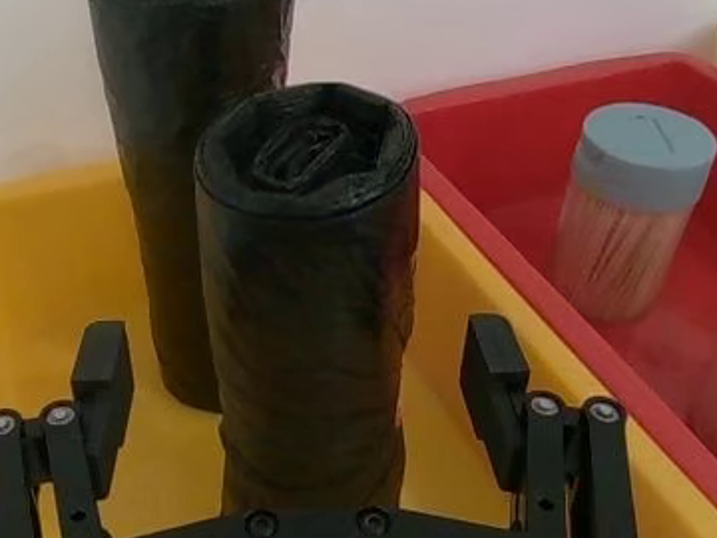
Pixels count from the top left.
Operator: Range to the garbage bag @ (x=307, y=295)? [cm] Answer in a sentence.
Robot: The estimated depth of the garbage bag @ (x=307, y=295) from the camera is 14.7 centimetres.
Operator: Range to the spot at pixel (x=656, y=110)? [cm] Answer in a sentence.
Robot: The estimated depth of the spot at pixel (x=656, y=110) from the camera is 34.5 centimetres.
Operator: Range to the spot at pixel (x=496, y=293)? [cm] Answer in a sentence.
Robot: The estimated depth of the spot at pixel (x=496, y=293) from the camera is 26.9 centimetres.
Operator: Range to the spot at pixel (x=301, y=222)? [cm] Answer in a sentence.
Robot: The estimated depth of the spot at pixel (x=301, y=222) from the camera is 13.6 centimetres.
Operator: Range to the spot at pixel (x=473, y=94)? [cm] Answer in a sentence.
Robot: The estimated depth of the spot at pixel (x=473, y=94) from the camera is 39.0 centimetres.
